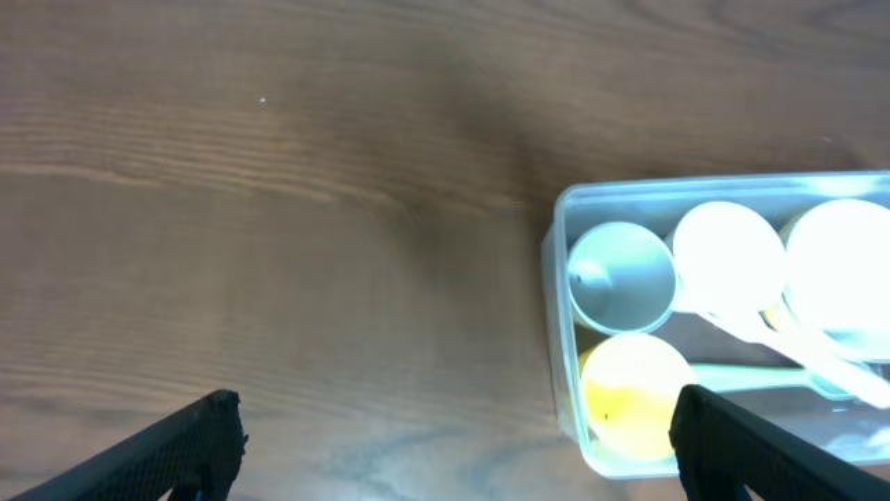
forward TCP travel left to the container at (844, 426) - 0.198 meters.
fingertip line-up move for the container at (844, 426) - Right: 0.327 meters / down: 0.221 meters.
